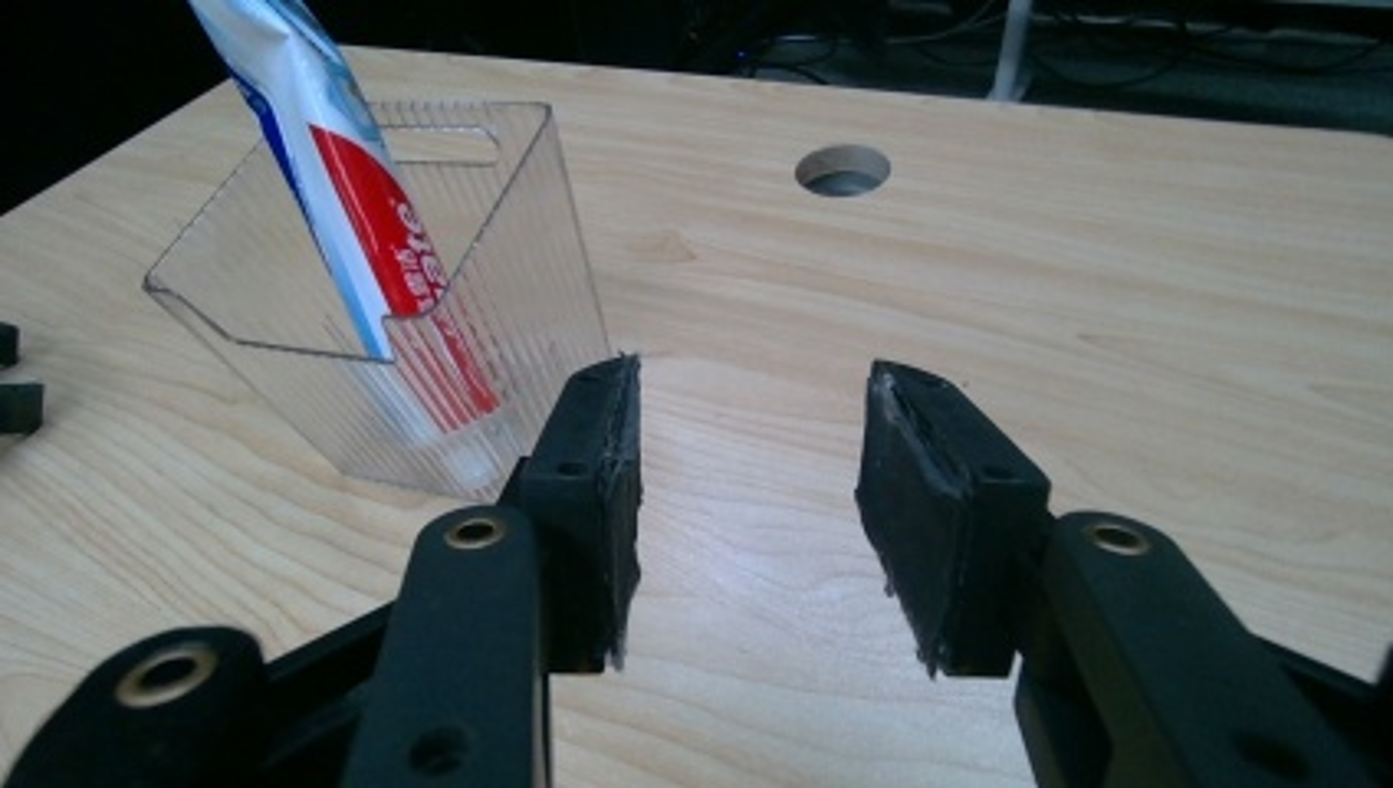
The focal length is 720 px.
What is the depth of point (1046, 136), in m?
0.37
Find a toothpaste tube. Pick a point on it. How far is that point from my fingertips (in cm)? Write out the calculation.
Where the fingertips would meet: pixel (751, 435), depth ≈ 11.2 cm
Toothpaste tube: pixel (287, 64), depth ≈ 21.8 cm
Forward = object depth - fingertip depth = 21.8 - 11.2 = 10.6 cm
Right of the fingertips ≈ -13.4 cm
Down from the fingertips ≈ -10.8 cm
Straight-line distance = √(forward² + right² + down²) = √(10.6² + (-13.4)² + (-10.8)²) = 20.2 cm
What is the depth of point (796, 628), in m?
0.22
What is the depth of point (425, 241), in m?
0.24
